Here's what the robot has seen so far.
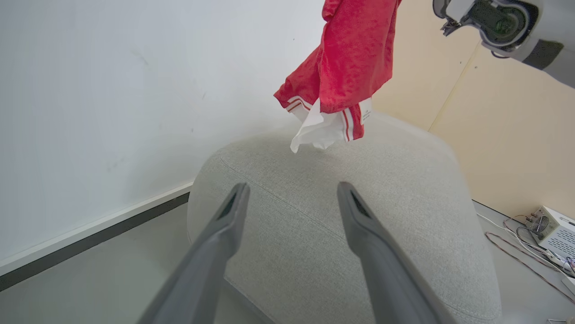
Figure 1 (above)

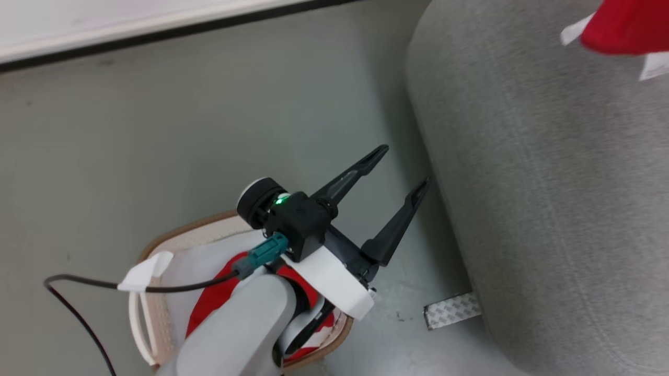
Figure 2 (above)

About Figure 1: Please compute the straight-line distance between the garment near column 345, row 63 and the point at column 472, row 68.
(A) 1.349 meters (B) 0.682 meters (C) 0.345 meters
A
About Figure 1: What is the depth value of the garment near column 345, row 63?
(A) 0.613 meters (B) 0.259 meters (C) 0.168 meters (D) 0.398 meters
B
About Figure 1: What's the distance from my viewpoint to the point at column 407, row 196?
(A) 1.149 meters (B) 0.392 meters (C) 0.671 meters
B
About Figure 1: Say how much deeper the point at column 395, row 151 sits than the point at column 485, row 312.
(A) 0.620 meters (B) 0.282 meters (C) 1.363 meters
B
